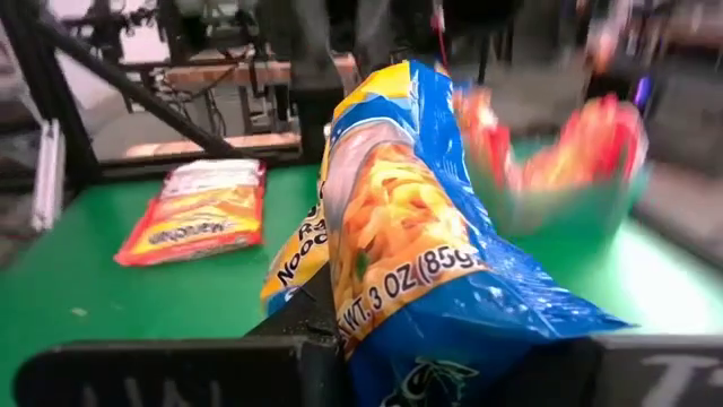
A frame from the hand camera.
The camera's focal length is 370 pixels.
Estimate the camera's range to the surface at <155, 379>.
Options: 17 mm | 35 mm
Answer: 35 mm
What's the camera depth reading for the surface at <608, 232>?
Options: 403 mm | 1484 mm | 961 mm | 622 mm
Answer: 403 mm
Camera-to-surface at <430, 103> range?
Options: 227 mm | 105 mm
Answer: 105 mm
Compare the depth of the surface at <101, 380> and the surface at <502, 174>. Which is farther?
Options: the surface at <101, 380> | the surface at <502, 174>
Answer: the surface at <502, 174>
